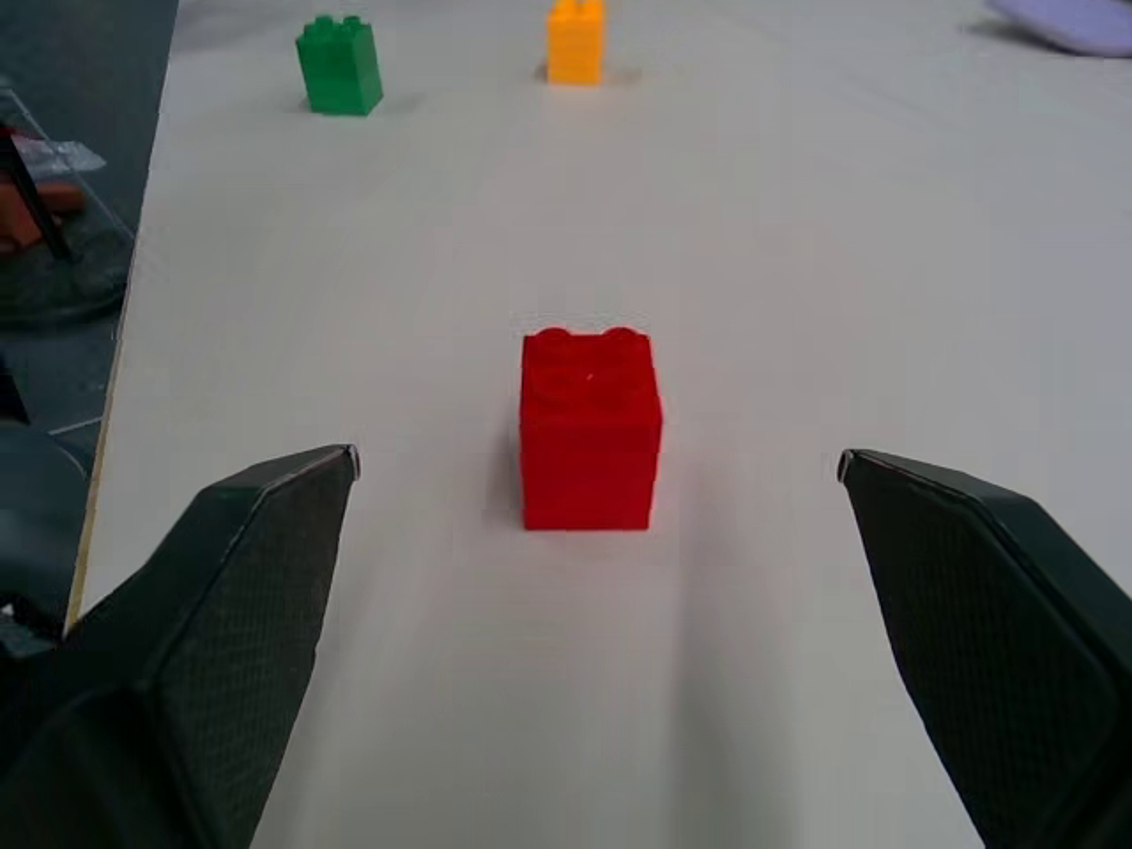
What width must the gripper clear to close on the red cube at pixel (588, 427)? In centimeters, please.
2.9
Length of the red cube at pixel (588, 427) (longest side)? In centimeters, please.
4.6
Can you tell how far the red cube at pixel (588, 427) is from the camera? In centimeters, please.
14.4
